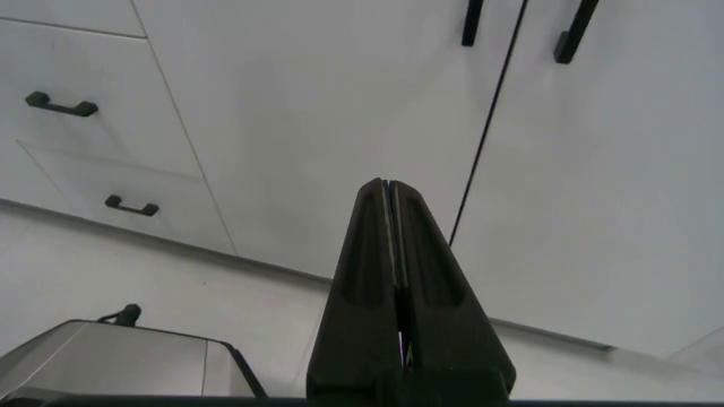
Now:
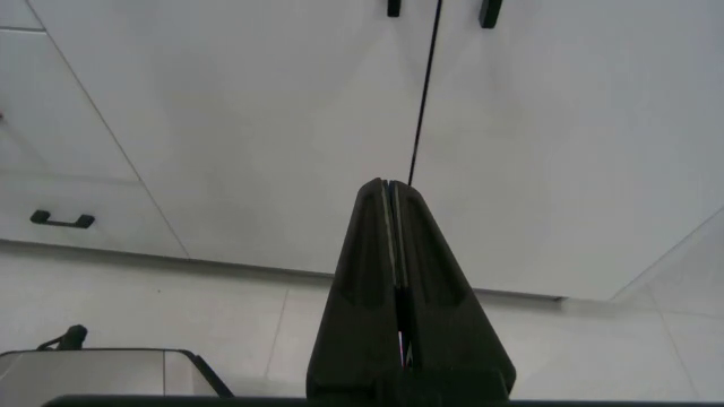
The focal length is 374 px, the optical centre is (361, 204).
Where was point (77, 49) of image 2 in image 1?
[170, 55]
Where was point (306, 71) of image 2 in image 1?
[373, 91]
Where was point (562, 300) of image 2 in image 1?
[611, 349]
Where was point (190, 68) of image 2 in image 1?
[266, 79]
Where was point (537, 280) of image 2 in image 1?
[585, 325]
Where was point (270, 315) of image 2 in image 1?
[306, 322]
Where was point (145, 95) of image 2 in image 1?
[221, 101]
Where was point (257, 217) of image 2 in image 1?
[306, 225]
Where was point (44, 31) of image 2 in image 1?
[146, 38]
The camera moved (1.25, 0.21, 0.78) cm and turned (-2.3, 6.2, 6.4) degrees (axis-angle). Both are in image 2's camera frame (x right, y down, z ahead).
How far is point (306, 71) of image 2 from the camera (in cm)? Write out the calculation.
Same point in image 1: (373, 91)
Lens distortion: small
With the camera's turn undone = (373, 91) rotated by (2.3, -6.2, -6.4) degrees = (319, 76)
Parallax in x = 319 − 306 = 13 px
Pixels from centre = 319 − 361 = -42 px
Depth = (focal length × move right − pixels from centre × move ahead) / parallax = (374 × 1.25 − (-42) × 0.78) / 13 = (467.5 − (-32.76)) / 13 = 500.26 / 13 = 38.5 cm
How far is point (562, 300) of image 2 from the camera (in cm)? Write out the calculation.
Same point in image 1: (611, 349)
Lens distortion: small
With the camera's turn undone = (611, 349) rotated by (2.3, -6.2, -6.4) degrees = (566, 299)
Parallax in x = 566 − 562 = 4 px, too small to triangulate
Depth ≈ 77.1 cm
